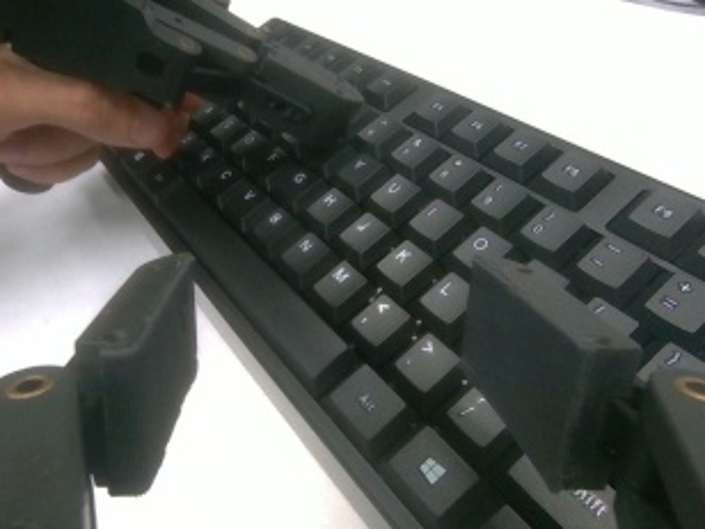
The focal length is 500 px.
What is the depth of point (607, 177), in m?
0.16
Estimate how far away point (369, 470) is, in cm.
12.9
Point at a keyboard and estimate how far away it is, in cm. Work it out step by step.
Position in the image: (335, 237)
Edge pixels: (290, 400), (596, 153)
Apparent span = √((596 − 290)² + (400 − 153)²) = 393 px
True span ≈ 12.7 cm
Distance = focal length × true span / apparent span = 500 × 12.7 / 393 = 16.2 cm
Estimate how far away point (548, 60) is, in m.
0.23
